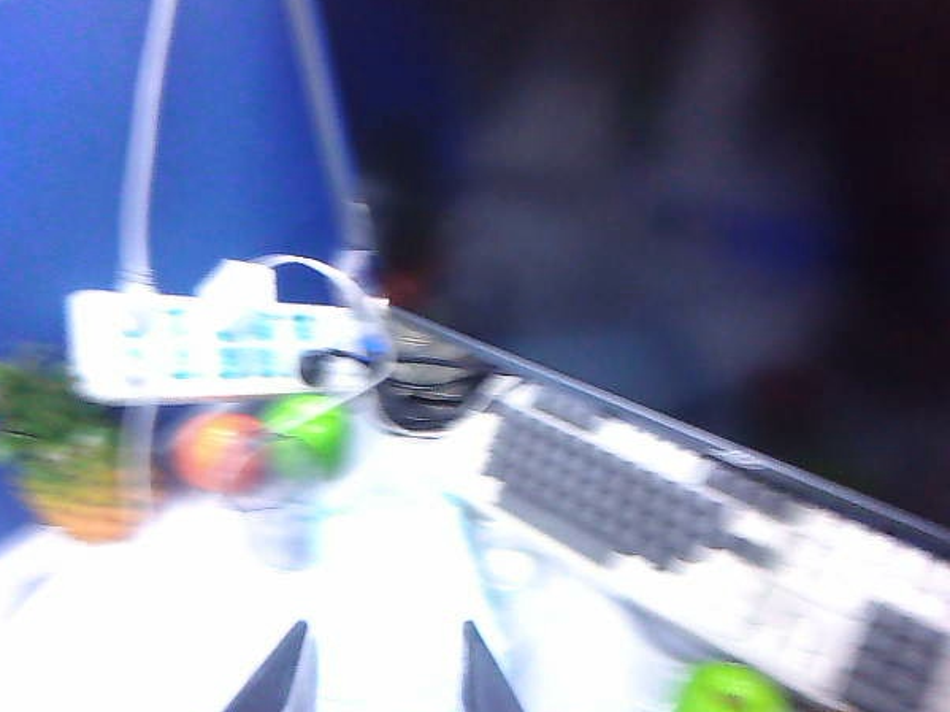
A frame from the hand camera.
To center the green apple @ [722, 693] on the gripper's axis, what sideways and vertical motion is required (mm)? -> 172 mm to the right, then 338 mm down.
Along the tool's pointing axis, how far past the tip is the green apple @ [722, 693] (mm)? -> 210 mm.
